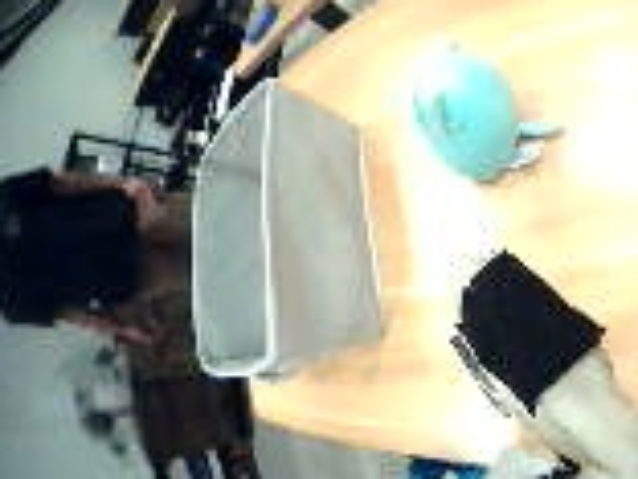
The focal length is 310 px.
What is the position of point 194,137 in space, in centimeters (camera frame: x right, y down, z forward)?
(-102.3, -80.0, 248.1)

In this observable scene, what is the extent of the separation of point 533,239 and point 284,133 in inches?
11.69

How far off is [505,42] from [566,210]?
0.768 ft

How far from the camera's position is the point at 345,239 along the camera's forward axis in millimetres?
379

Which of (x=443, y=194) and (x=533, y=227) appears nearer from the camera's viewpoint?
(x=533, y=227)

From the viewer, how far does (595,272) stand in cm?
19.4

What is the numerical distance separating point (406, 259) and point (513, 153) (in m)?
0.177

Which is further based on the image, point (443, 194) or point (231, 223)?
point (231, 223)

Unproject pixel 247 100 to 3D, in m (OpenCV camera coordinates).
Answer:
(-0.108, -0.189, 0.429)

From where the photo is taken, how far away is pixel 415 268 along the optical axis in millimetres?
354

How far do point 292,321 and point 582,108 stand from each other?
1.183 ft

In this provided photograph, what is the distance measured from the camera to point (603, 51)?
0.203 m

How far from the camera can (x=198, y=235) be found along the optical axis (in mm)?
503

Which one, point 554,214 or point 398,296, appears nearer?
point 554,214

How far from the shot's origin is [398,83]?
0.426 m

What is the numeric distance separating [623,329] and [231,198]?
57.7 cm

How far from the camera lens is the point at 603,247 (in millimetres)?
191

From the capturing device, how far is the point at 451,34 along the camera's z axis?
14.38 inches

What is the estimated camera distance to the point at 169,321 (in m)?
2.028

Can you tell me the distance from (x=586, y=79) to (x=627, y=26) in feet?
0.304

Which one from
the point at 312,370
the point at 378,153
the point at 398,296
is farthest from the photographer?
the point at 312,370

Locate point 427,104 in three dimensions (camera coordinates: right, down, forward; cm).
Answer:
(8.1, -11.4, 23.6)

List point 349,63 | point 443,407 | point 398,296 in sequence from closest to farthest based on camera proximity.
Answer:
point 443,407, point 398,296, point 349,63
